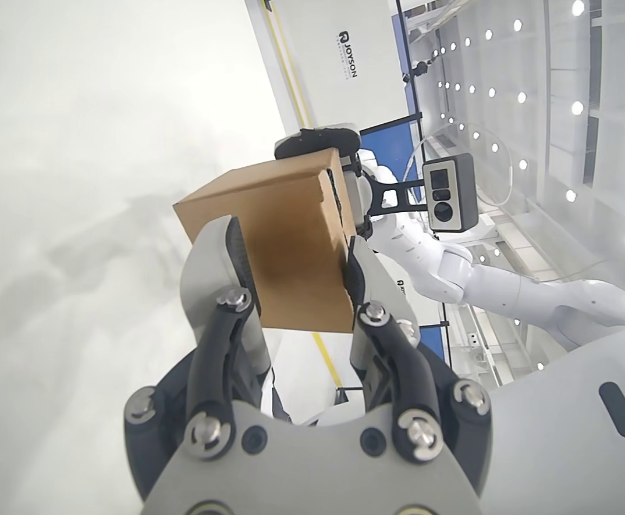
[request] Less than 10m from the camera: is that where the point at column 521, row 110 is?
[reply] yes
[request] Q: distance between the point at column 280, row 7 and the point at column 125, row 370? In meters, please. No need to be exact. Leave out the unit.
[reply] 3.1
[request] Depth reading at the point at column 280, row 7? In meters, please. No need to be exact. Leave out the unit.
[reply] 2.3
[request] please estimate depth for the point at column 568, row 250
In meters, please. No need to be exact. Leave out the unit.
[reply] 4.5
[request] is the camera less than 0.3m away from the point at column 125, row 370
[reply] yes
